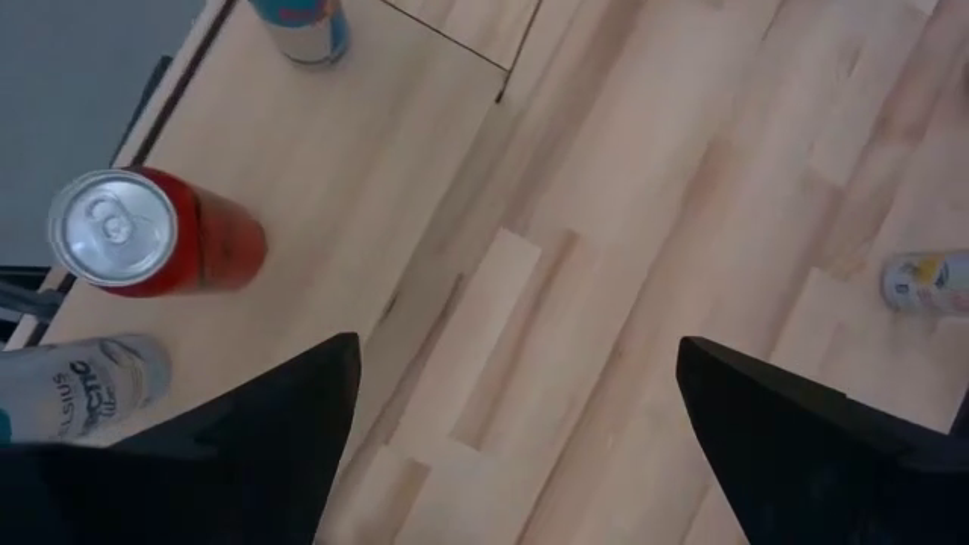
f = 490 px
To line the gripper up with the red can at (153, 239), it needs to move 0.166 m to the left.
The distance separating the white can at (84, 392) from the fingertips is 0.267 m.
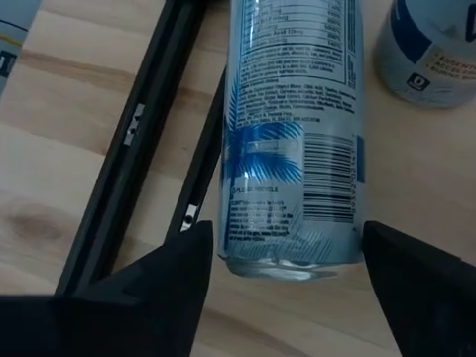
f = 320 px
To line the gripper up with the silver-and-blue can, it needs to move 0.001 m to the left.
